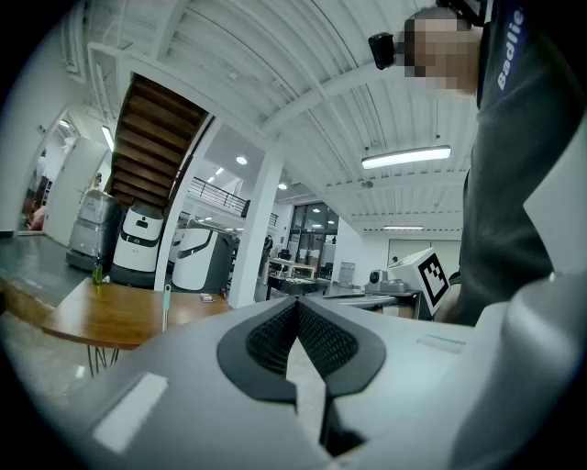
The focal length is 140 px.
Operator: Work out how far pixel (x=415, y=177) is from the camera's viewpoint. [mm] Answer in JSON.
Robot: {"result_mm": 1879}
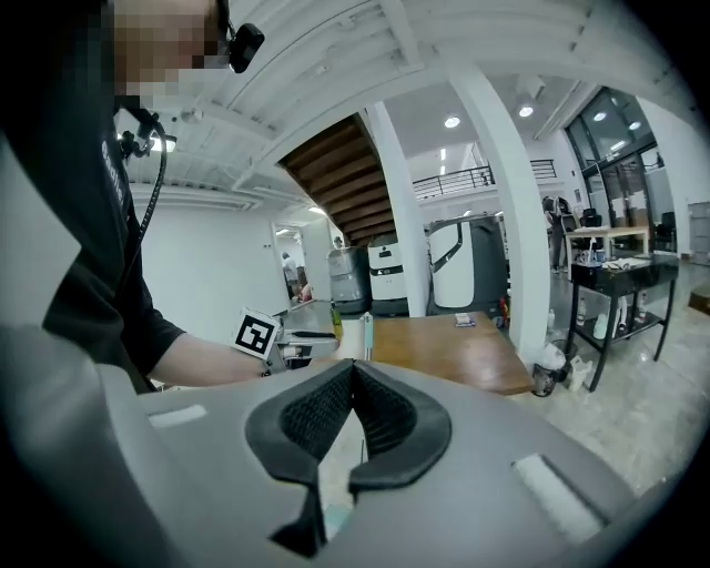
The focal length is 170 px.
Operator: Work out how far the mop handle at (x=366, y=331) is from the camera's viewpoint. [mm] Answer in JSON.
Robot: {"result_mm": 489}
